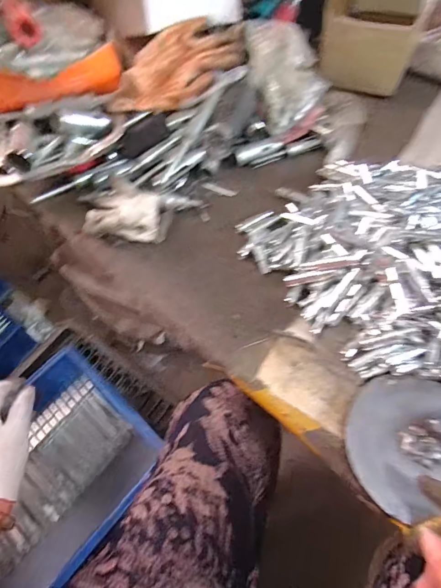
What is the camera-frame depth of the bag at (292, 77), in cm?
50.4
